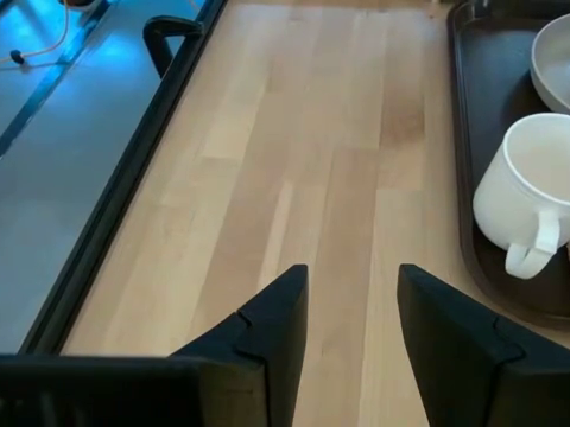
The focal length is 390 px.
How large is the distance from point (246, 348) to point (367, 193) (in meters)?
0.32

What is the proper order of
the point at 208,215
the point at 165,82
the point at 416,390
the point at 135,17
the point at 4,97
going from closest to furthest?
the point at 416,390 → the point at 208,215 → the point at 165,82 → the point at 4,97 → the point at 135,17

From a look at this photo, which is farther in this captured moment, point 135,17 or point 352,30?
point 135,17

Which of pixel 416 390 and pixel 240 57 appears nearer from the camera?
pixel 416 390

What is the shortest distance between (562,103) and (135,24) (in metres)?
2.27

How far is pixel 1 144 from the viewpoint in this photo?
1698 millimetres

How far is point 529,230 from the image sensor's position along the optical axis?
0.901 ft

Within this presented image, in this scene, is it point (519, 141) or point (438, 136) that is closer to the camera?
point (519, 141)

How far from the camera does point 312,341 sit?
300 millimetres

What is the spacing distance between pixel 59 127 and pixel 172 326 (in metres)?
1.73

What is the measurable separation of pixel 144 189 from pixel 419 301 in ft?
1.18

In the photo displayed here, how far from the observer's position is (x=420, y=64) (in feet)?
1.54

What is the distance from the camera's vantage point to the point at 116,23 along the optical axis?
7.075 feet

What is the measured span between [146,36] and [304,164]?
11.63 inches

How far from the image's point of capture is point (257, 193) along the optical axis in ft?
1.25

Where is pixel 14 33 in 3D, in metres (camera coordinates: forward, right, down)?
(2.163, -1.465, -0.977)

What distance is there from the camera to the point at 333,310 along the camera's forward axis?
31.1cm

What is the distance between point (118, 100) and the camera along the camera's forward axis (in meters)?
1.80

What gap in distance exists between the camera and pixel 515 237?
0.29 m

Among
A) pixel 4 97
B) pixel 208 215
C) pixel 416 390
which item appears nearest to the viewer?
pixel 416 390

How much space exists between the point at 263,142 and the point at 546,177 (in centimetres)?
26.9

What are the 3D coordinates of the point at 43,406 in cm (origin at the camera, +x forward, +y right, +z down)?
(3.8, -2.3, 1.9)

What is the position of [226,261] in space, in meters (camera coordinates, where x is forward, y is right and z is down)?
(0.345, -0.052, 0.043)
